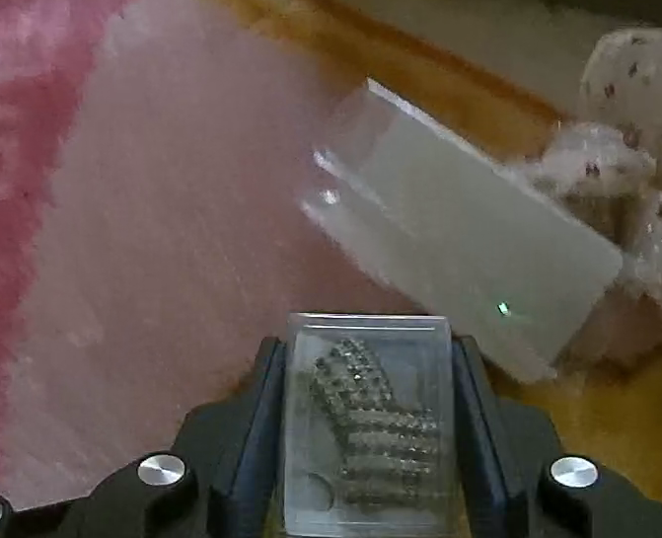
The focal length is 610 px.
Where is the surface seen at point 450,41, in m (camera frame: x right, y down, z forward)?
(0.045, -0.085, 0.214)

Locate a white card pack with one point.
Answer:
(465,225)

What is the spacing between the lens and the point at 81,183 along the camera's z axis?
174mm

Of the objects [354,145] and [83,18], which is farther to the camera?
[83,18]

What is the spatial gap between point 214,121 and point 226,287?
0.059 metres

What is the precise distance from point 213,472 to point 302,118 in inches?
5.24

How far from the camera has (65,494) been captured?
133mm

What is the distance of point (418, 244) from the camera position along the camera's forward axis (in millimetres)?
150

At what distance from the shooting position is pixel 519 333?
0.141 meters

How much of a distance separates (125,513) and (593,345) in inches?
5.18

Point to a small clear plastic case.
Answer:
(366, 442)

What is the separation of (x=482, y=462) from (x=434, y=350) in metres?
0.030

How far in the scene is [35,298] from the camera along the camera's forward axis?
15.6 cm

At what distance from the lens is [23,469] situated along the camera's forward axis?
0.445 ft

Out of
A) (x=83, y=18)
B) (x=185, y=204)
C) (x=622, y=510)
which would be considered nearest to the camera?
(x=622, y=510)

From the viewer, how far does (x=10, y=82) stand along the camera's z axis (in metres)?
0.193

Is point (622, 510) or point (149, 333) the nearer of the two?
point (622, 510)

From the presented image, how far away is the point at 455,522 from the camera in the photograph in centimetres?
9.7

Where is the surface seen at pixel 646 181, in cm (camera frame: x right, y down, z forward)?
(9.0, -2.4, 15.6)
